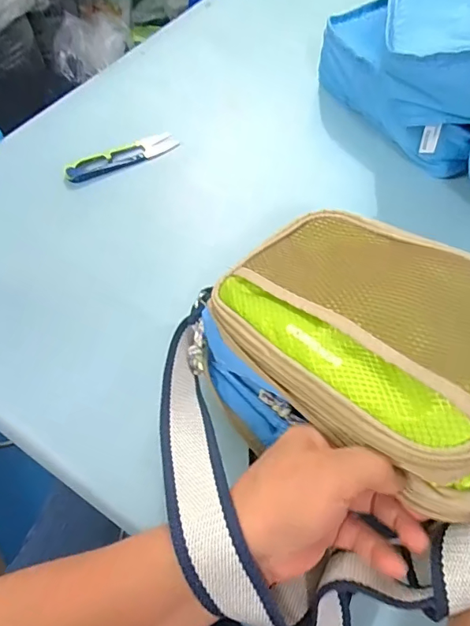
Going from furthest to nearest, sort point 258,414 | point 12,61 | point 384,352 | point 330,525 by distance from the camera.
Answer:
point 12,61 → point 258,414 → point 384,352 → point 330,525

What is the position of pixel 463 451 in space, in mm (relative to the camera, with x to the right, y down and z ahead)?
(108, 66, 223)

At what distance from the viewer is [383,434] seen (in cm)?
23.9

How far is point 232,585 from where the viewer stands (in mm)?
220

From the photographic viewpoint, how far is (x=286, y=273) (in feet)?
1.050

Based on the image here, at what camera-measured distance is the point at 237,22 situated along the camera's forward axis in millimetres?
643

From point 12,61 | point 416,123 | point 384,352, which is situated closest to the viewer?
point 384,352

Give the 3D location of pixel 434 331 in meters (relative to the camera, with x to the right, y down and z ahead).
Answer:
(0.112, 0.010, 0.265)

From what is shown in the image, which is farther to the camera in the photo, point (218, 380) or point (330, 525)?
point (218, 380)

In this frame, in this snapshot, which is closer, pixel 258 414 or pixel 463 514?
pixel 463 514

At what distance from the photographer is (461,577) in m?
0.230

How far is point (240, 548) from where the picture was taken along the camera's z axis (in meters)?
0.218

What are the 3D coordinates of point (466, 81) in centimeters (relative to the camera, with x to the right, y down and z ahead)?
(19.8, -19.8, 40.4)

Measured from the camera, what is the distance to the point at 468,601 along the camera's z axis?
228mm

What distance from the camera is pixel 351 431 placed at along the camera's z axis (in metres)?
0.248

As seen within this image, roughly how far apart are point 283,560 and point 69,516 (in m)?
0.335

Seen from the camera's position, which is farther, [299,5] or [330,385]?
[299,5]

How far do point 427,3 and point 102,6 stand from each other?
5.406 ft

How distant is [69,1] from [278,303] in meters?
1.783

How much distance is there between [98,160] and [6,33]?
1.141 meters

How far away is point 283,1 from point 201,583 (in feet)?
2.471

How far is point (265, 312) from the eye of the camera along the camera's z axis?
0.966ft

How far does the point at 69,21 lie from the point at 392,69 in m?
1.324
